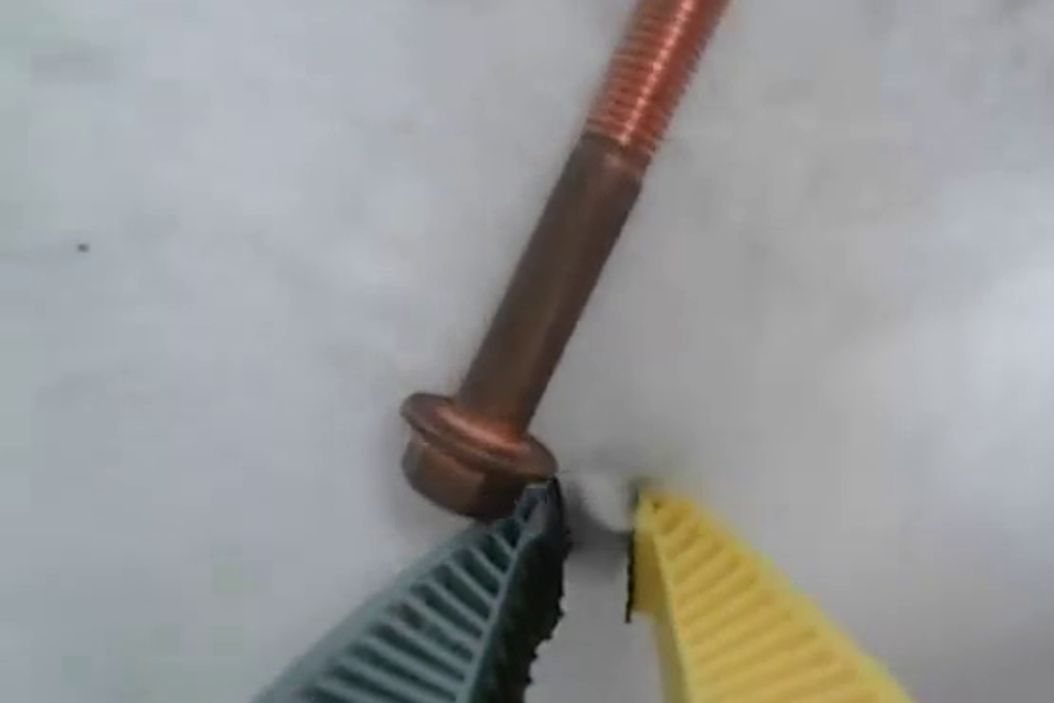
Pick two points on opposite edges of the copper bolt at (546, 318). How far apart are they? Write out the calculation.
Physical span: about 7.8 cm
Edges: (441, 504), (728, 1)
Span in the image = sqrt((728 - 441)^2 + (504 - 1)^2) = 579 px
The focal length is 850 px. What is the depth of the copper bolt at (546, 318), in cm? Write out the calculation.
Distance from the camera = focal length * physical span / span in the image = 850 * 7.8 / 579 = 11.5 cm
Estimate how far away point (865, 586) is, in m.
0.13
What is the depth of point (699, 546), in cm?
11.3
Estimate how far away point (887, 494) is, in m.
0.13
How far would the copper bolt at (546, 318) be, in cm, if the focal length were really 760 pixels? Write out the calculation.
Distance from the camera = focal length * physical span / span in the image = 760 * 7.8 / 579 = 10.2 cm
